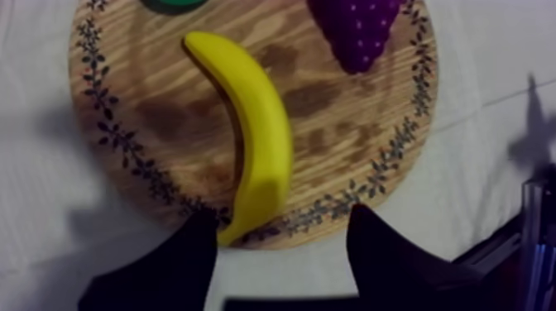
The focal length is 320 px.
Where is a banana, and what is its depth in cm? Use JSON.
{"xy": [261, 132], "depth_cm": 22.1}
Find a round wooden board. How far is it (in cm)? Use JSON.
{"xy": [165, 124], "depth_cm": 23.6}
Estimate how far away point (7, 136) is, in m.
0.201
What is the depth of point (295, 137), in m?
0.264
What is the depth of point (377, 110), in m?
0.276
